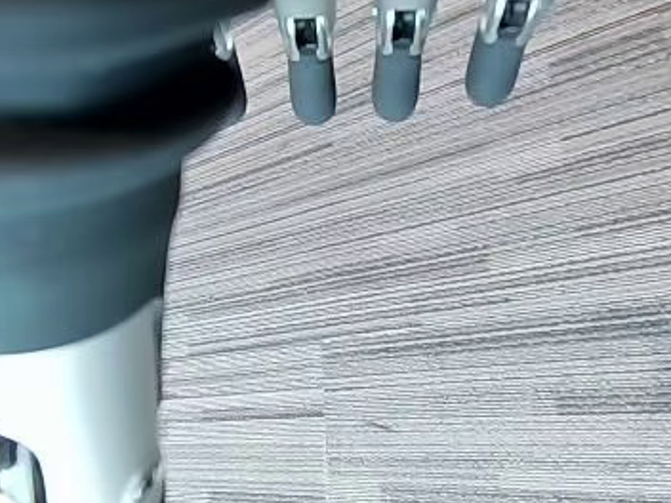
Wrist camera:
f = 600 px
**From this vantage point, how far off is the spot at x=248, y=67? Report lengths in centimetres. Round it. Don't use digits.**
Ninety-three centimetres

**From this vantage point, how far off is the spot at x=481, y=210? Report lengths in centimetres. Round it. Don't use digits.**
Sixty-nine centimetres

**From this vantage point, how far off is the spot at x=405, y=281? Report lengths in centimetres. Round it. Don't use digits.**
Seventy-three centimetres

